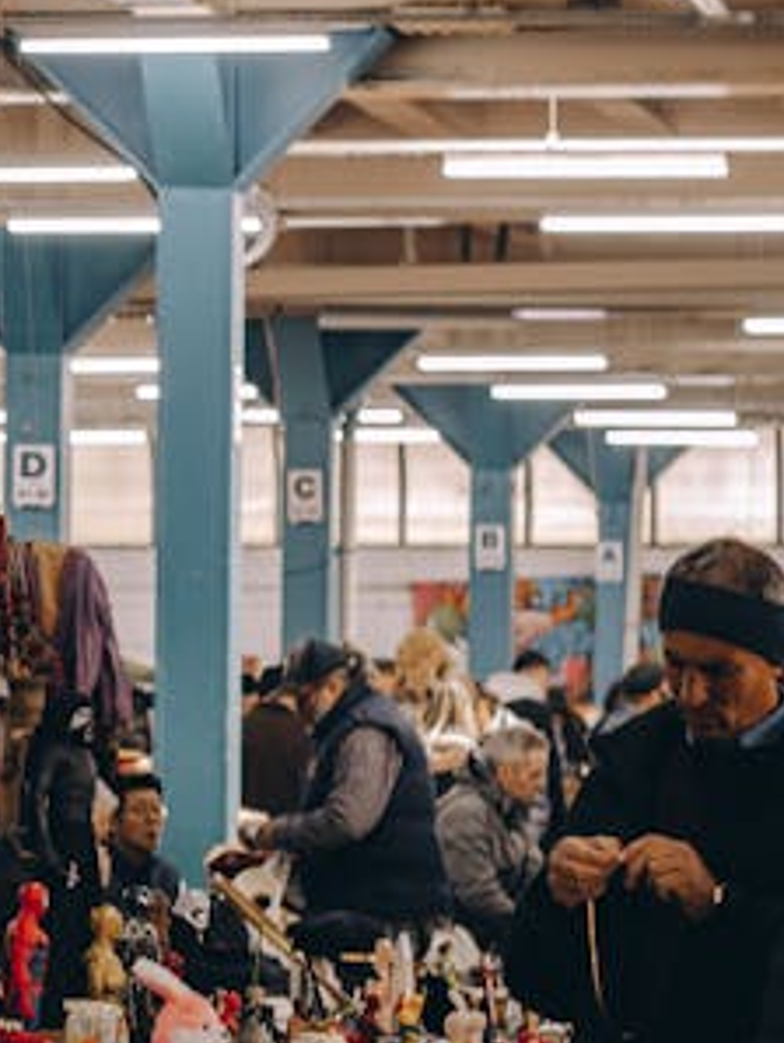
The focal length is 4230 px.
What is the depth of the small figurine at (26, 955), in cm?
834.4
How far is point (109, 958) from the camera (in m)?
8.672
